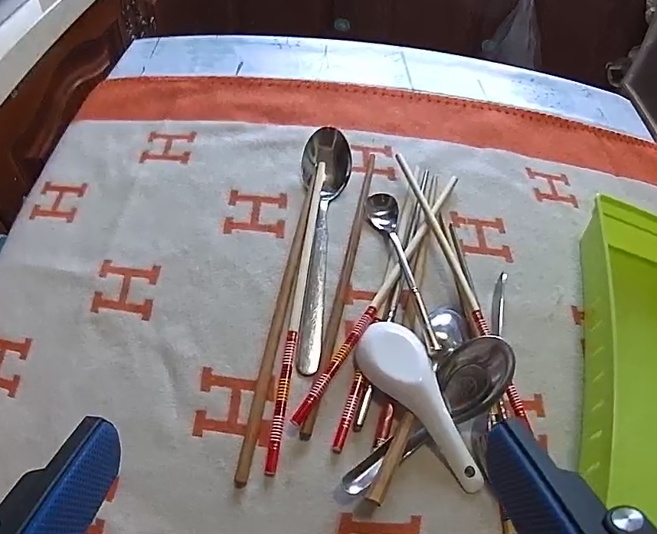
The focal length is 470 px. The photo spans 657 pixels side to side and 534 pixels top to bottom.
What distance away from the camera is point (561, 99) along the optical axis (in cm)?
50.0

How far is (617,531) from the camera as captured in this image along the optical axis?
0.207 ft

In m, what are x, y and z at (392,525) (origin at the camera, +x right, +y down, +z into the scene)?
(0.037, 0.143, 0.233)

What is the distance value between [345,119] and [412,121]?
6.4cm

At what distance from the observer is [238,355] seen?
0.287 metres

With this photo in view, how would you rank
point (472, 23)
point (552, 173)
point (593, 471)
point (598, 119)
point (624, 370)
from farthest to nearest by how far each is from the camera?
1. point (472, 23)
2. point (598, 119)
3. point (552, 173)
4. point (624, 370)
5. point (593, 471)

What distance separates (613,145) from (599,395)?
328mm

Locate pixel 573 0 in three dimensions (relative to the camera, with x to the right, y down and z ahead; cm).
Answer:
(59.5, -64.0, 88.8)

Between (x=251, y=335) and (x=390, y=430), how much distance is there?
105mm

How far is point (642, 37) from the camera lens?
0.921 meters

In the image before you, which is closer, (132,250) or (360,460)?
(360,460)

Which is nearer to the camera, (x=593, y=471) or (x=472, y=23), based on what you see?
(x=593, y=471)

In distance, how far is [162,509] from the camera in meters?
0.228

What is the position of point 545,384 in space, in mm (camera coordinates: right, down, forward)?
(147, 78, 288)

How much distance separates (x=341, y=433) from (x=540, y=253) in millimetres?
216

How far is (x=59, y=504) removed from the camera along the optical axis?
0.075m

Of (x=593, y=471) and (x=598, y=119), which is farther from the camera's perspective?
(x=598, y=119)

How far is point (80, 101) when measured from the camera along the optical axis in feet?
1.694

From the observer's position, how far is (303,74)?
1.554 feet

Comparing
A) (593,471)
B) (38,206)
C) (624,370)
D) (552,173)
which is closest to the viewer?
(593,471)

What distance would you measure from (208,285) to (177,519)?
15.6 cm

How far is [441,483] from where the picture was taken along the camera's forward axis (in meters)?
0.249

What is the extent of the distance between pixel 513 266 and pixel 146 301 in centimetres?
26.9
